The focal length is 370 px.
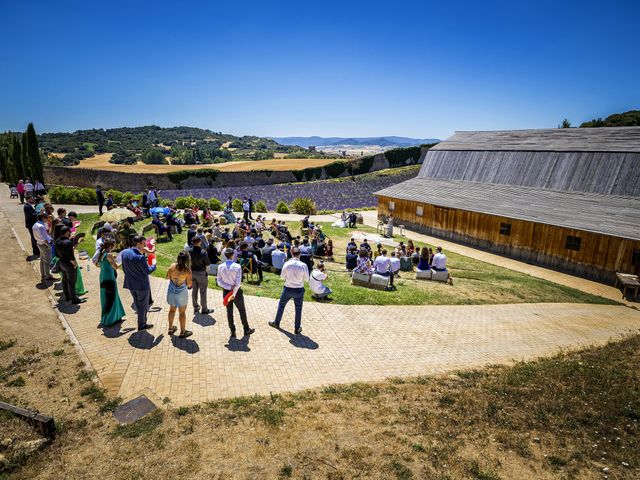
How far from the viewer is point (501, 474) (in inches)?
193

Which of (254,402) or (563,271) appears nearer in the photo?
(254,402)

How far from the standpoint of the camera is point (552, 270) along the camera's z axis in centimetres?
1897

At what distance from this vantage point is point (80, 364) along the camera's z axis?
6676 millimetres

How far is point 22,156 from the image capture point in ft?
100

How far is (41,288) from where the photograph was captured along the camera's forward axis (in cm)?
1002

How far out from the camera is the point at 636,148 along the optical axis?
1981 cm

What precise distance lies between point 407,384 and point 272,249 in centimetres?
830

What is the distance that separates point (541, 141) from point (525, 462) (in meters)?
25.3

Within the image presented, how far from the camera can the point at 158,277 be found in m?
12.0

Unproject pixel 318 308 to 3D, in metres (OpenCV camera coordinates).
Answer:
(-0.04, 1.98, 10.55)

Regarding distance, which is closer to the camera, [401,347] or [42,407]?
[42,407]

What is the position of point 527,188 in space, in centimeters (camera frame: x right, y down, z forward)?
(1344, -334, 2369)

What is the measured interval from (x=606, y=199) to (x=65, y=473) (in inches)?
966

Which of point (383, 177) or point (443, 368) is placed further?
point (383, 177)

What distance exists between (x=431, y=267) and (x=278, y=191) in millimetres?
26891

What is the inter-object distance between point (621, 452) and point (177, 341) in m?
7.95

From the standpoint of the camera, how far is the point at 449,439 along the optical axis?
5.50m

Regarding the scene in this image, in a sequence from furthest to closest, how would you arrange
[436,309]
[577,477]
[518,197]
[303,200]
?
[303,200], [518,197], [436,309], [577,477]

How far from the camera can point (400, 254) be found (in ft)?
52.8

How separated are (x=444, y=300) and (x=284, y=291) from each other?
21.7 feet

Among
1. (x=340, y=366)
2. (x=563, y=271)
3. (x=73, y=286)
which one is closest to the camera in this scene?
(x=340, y=366)

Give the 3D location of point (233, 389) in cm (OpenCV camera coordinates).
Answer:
(-152, 263, 645)
